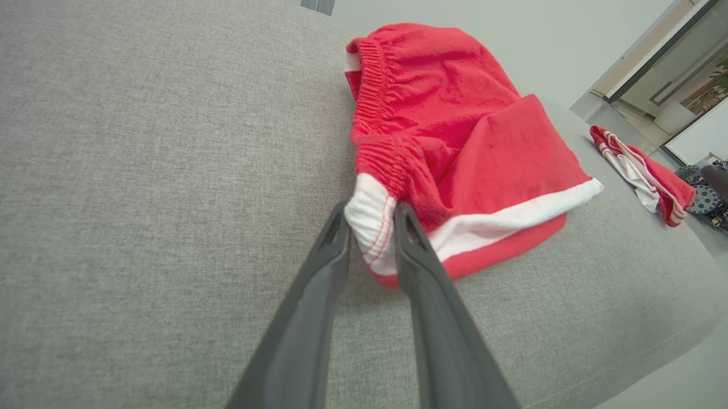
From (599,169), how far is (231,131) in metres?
0.468

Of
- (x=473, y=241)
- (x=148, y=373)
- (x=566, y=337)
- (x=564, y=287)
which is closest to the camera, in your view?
(x=148, y=373)

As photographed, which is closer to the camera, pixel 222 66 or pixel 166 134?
pixel 166 134

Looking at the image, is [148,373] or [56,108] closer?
[148,373]

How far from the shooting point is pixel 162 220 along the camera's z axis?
4.89 inches

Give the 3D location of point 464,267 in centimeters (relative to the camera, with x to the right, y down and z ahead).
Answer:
(5.2, 3.8, 14.4)

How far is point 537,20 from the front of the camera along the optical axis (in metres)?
0.750

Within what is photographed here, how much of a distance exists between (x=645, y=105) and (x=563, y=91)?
13.575 ft

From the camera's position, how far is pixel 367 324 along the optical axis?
5.46 inches

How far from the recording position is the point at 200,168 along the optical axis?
145 millimetres

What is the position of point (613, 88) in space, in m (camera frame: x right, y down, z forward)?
(3.259, -1.402, 3.472)

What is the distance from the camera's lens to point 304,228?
0.493 ft

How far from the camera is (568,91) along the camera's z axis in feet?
3.195

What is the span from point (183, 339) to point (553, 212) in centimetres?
21.8

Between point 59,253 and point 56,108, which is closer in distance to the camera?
point 59,253

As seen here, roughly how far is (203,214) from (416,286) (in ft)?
0.363

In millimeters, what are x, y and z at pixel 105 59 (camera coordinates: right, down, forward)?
(-161, -85, 163)

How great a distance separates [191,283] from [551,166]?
23.0 cm

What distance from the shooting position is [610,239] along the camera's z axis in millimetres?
278

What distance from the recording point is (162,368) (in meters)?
0.099

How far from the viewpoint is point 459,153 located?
167mm

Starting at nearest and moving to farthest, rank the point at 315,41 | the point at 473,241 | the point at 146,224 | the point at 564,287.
1. the point at 146,224
2. the point at 473,241
3. the point at 564,287
4. the point at 315,41

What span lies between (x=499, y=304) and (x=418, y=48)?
18.7 centimetres
